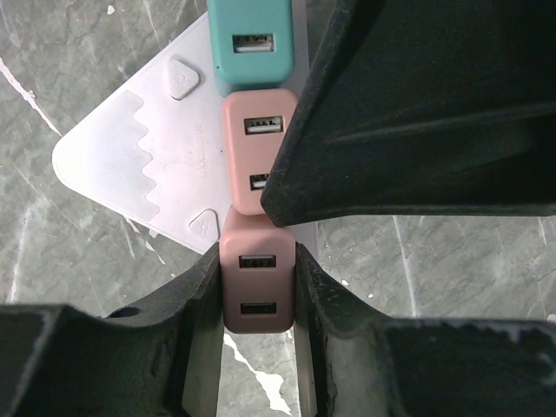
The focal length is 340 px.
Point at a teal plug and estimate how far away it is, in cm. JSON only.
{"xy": [252, 30], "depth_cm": 10.1}
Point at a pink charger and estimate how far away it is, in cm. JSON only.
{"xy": [257, 251], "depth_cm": 11.3}
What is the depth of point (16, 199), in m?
0.205
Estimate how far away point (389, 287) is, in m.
0.202
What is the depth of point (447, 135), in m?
0.075
